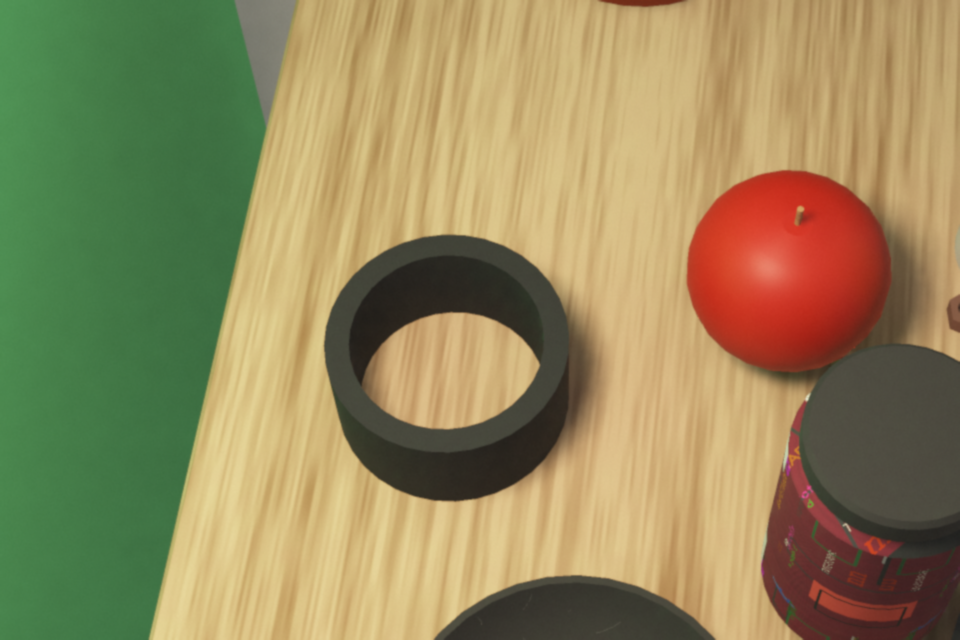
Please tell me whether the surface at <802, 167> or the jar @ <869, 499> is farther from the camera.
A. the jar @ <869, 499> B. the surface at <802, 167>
B
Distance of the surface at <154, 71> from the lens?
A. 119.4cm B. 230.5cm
A
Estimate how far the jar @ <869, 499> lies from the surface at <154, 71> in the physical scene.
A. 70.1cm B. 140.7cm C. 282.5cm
A
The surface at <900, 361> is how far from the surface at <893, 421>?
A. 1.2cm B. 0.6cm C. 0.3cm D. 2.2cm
D
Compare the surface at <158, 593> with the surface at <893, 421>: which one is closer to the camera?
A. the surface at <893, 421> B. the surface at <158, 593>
A
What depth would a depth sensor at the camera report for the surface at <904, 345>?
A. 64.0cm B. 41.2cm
A
